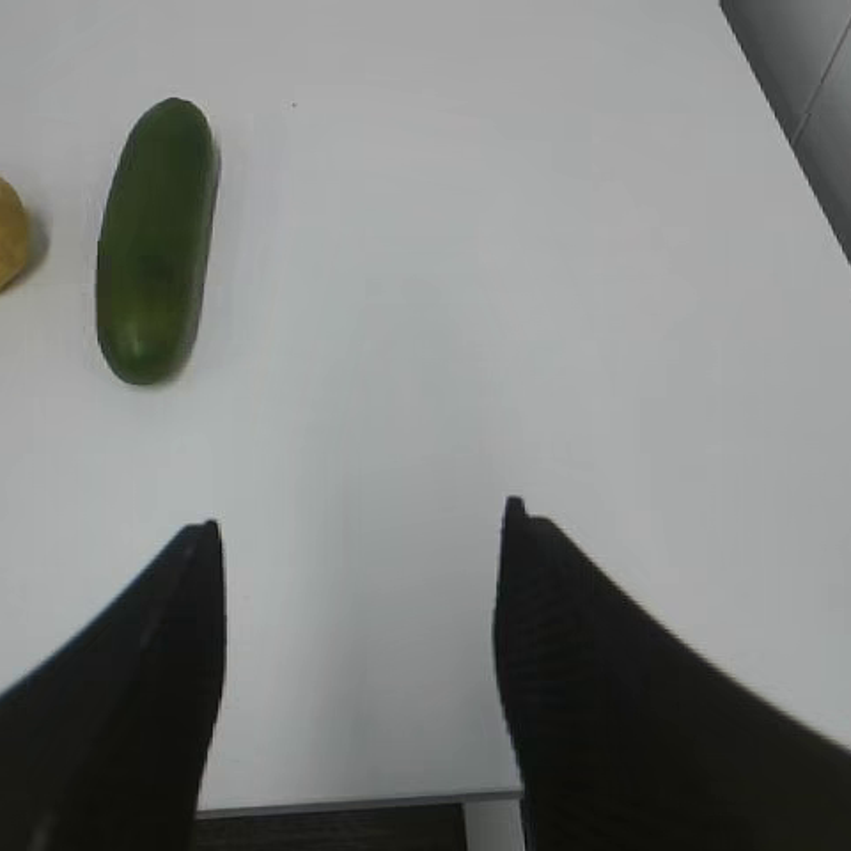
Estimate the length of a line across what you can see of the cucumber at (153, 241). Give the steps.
Real size: about 5.3 cm
Edges: (101, 234), (208, 249)
Size in the image = sqrt((208 - 101)^2 + (249 - 234)^2) = 108 px
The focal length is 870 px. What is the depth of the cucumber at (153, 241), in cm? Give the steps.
Depth = focal length * real size / size in the image = 870 * 5.3 / 108 = 42.7 cm
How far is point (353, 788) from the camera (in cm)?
31.2
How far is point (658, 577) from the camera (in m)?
0.36
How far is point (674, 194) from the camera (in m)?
0.49
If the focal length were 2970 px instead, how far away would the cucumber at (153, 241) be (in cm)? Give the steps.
Depth = focal length * real size / size in the image = 2970 * 5.3 / 108 = 145.8 cm
